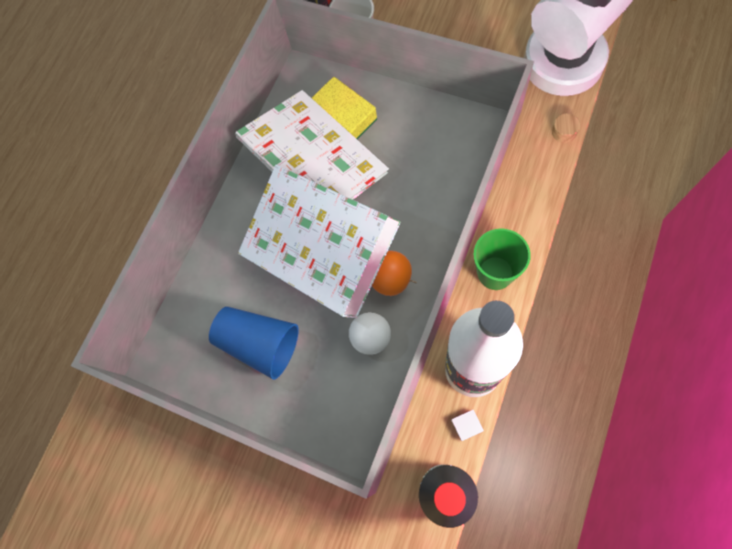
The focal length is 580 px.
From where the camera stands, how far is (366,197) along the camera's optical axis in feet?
2.90

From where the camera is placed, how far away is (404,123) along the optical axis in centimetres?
91.6

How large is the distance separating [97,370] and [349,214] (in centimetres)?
37.2

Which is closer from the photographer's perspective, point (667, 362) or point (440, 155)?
point (440, 155)

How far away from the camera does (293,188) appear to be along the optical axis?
31.00 inches

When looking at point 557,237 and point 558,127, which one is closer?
point 558,127

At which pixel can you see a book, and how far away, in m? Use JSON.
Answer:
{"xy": [318, 241], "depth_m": 0.756}

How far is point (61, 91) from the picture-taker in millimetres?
1823

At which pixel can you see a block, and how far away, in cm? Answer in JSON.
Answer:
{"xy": [467, 425], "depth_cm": 75.4}

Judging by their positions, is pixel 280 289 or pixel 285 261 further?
pixel 280 289

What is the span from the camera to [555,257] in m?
1.50

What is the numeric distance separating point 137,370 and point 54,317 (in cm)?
91.6

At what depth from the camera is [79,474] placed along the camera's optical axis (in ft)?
2.64

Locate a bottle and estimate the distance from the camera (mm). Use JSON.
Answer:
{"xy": [448, 496], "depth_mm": 574}

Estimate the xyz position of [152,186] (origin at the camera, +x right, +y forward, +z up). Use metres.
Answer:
(-0.616, 1.685, 0.254)

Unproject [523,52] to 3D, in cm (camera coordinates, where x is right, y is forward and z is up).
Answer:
(25.3, 93.6, 35.5)

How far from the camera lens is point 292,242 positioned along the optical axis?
2.552 ft

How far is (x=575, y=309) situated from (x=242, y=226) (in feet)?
3.01

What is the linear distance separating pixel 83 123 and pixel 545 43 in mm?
1463

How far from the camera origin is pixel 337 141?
87.0 centimetres
